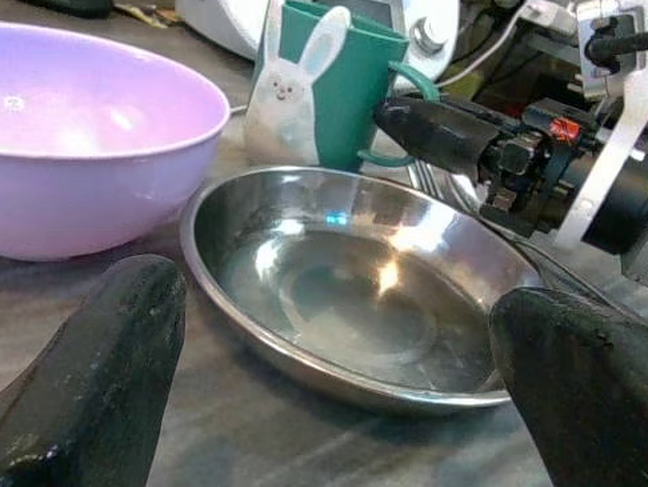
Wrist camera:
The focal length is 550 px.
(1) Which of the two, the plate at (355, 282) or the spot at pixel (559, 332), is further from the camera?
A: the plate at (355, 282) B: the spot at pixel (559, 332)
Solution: A
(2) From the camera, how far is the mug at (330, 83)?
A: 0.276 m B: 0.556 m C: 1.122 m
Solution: A
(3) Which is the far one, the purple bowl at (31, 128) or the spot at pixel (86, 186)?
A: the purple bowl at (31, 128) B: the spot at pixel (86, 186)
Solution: A
